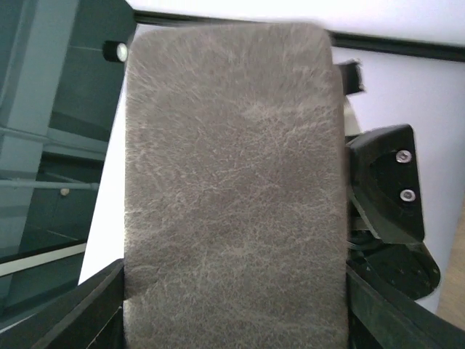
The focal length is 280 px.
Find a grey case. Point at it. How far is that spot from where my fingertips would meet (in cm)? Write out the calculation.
Where the fingertips would meet: pixel (235, 276), depth ≈ 9.5 cm
Grey case: pixel (236, 251), depth ≈ 8.1 cm
Forward = object depth - fingertip depth = 8.1 - 9.5 = -1.4 cm
Right of the fingertips ≈ 0.0 cm
Down from the fingertips ≈ -1.3 cm
Total distance = sqrt(forward^2 + right^2 + down^2) = sqrt((-1.4)^2 + 0.0^2 + (-1.3)^2) = 1.9 cm
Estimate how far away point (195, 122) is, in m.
0.081
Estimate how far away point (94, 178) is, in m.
2.070
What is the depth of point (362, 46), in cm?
71.1
